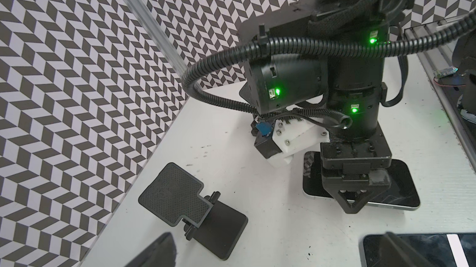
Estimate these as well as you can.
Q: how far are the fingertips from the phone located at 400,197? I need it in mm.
~265 mm
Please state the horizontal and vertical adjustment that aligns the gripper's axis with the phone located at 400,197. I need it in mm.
right by 179 mm; down by 129 mm
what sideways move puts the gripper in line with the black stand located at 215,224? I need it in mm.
left by 94 mm
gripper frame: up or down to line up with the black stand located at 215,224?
down
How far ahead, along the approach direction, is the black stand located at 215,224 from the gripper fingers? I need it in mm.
~180 mm
